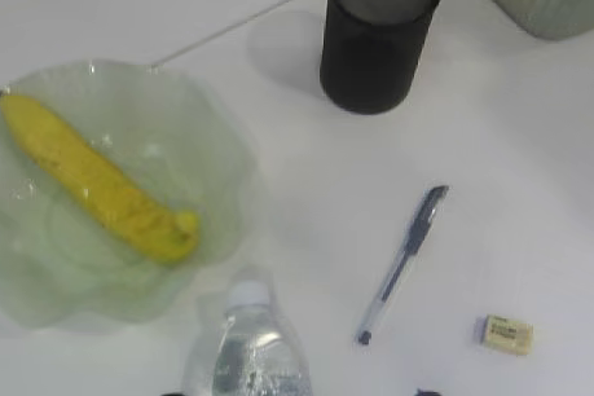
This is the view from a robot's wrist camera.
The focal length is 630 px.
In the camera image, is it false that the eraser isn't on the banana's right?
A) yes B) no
A) yes

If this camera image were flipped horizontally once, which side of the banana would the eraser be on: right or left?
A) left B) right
A) left

